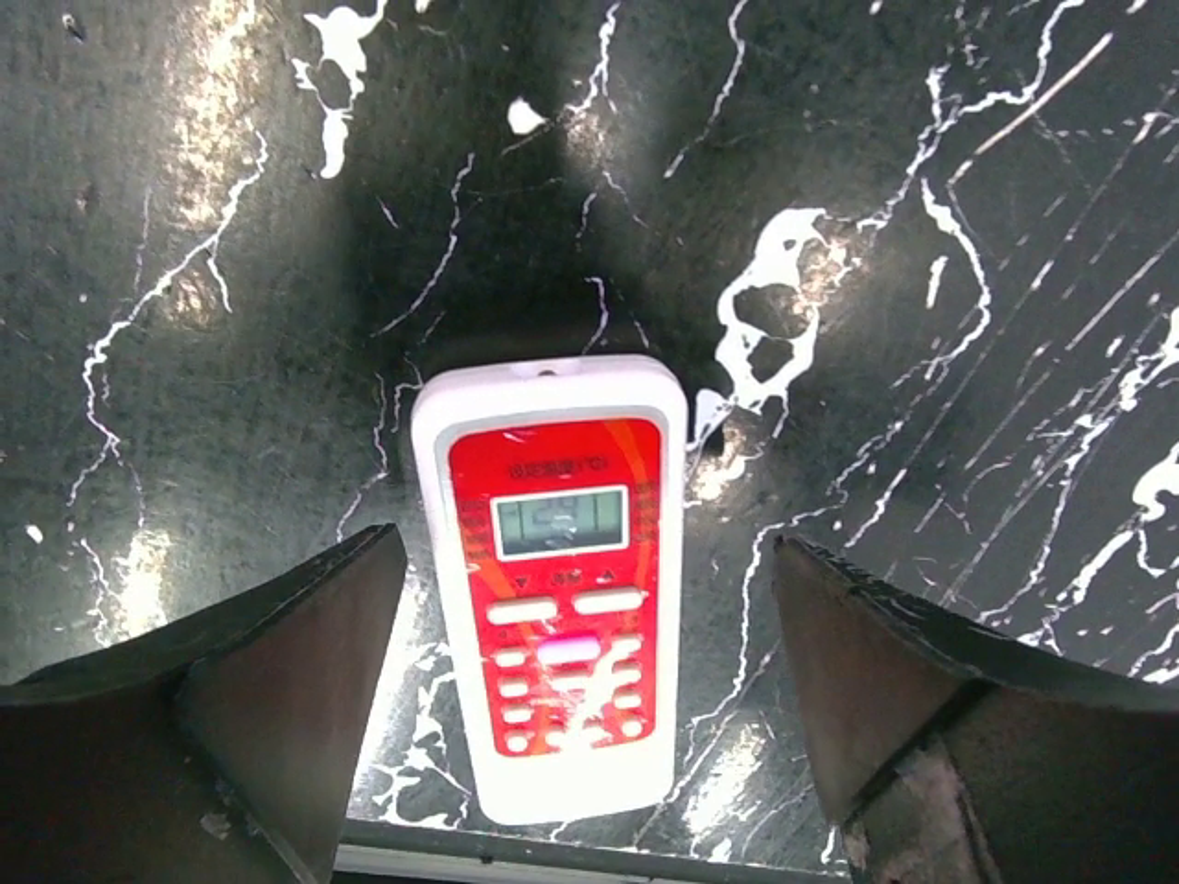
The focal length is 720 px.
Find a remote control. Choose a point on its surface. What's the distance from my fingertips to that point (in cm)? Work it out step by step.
Where the fingertips would meet: at (582, 542), depth ≈ 14.9 cm
Remote control: at (557, 590), depth ≈ 15.6 cm
Ahead = object depth - fingertip depth = 15.6 - 14.9 = 0.7 cm
Right of the fingertips ≈ -0.6 cm
Down from the fingertips ≈ 1.1 cm
Total distance = √(ahead² + right² + down²) = √(0.7² + (-0.6)² + 1.1²) = 1.4 cm
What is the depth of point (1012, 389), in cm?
16.7
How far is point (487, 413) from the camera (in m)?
0.134
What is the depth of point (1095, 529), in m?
0.193
